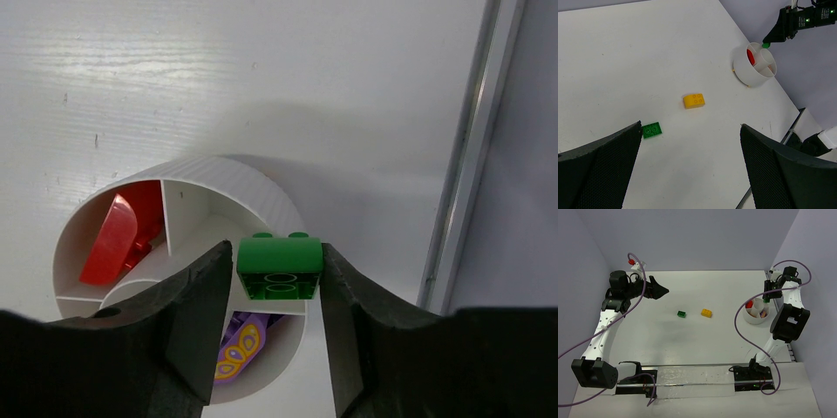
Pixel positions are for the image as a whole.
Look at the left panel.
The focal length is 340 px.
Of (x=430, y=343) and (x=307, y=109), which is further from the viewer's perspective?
(x=307, y=109)

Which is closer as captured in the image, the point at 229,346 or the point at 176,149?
the point at 229,346

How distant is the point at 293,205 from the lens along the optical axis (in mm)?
250

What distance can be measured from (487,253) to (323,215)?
0.124 metres

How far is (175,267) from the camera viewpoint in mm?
171

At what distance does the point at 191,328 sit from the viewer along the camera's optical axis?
91 mm

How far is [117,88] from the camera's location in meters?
0.248

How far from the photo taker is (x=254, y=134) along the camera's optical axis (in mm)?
250

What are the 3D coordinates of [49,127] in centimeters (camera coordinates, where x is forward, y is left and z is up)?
(26.2, 18.3, 6.3)

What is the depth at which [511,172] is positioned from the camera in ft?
0.754

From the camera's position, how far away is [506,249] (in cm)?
22.9

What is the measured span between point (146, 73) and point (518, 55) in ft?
0.844

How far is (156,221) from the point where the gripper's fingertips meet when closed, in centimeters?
8.6

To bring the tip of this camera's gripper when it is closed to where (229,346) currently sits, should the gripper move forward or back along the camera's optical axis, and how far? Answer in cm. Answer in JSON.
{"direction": "forward", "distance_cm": 6.3}

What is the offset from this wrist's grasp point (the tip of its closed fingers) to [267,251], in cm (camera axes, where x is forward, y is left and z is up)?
(-1.5, 0.2, 0.1)

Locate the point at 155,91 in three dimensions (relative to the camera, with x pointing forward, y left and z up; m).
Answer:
(0.247, 0.095, 0.084)

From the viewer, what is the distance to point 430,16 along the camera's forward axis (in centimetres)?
21.6

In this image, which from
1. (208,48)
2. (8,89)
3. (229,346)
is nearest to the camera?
(229,346)

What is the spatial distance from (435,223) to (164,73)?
22.8 centimetres

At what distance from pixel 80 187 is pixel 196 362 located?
0.236 meters

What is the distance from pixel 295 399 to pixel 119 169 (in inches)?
10.27

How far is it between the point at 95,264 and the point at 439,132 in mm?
235

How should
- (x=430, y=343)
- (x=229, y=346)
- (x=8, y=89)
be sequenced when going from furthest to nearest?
(x=8, y=89)
(x=229, y=346)
(x=430, y=343)

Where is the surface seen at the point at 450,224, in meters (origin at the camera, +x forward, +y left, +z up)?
(0.267, -0.129, -0.013)

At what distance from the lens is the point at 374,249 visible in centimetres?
27.0

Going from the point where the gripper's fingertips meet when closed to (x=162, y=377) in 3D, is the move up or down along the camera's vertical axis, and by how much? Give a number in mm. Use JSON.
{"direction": "down", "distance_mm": 17}
